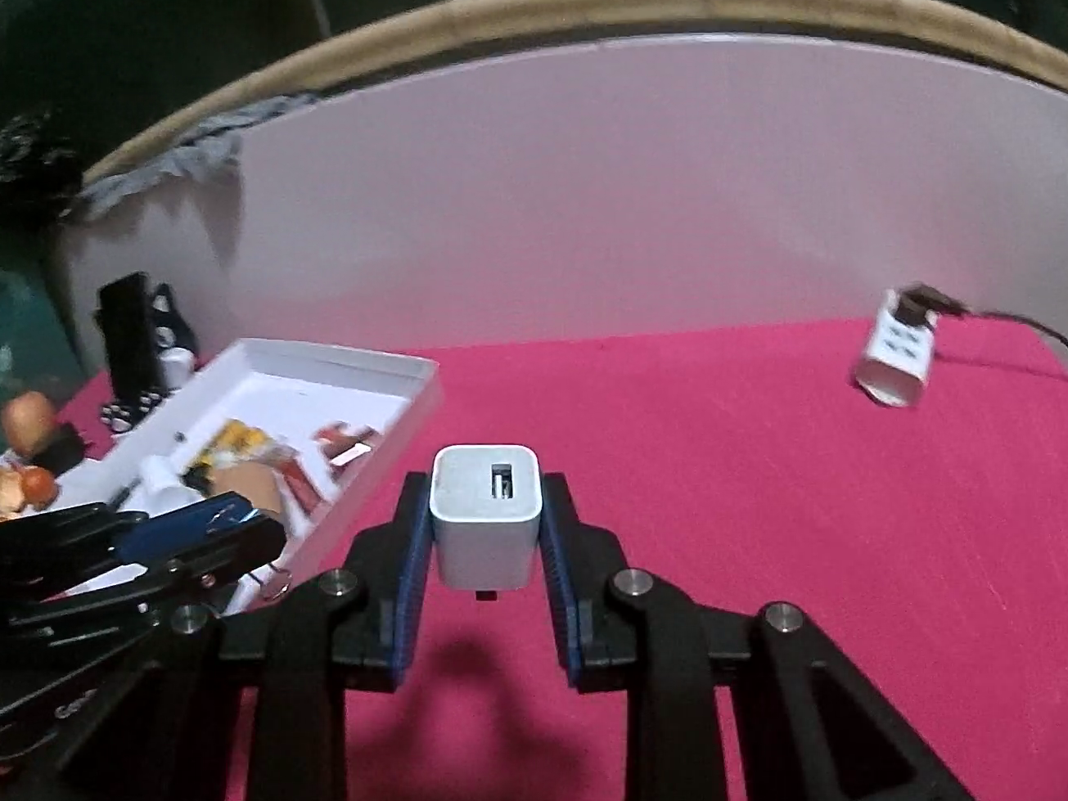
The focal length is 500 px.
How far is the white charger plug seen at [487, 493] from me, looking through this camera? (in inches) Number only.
4.4
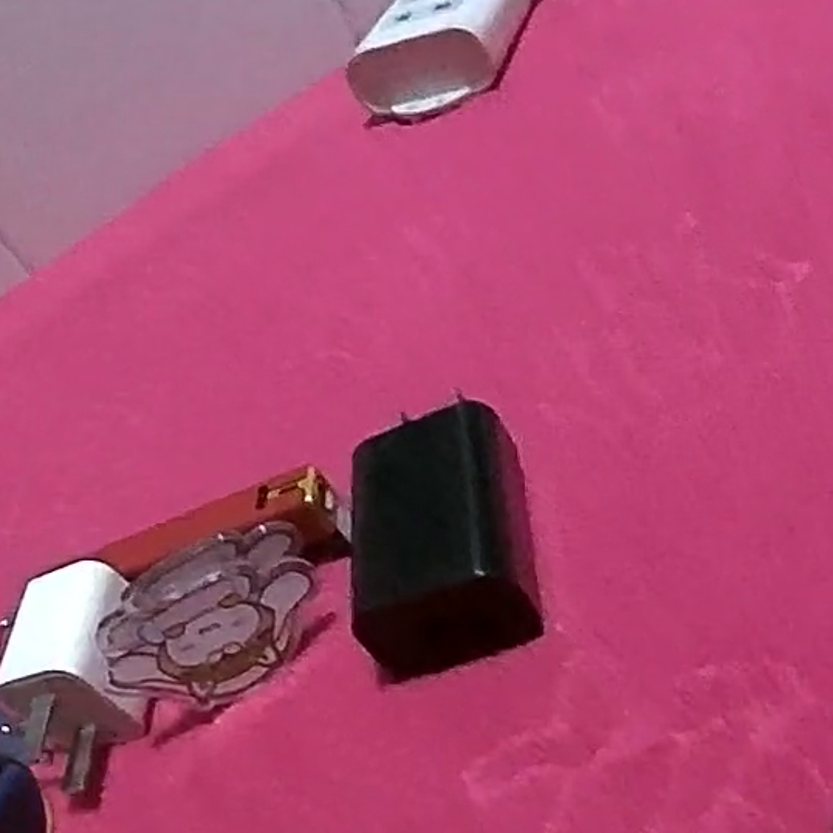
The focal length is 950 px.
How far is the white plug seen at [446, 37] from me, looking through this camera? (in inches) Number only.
12.2
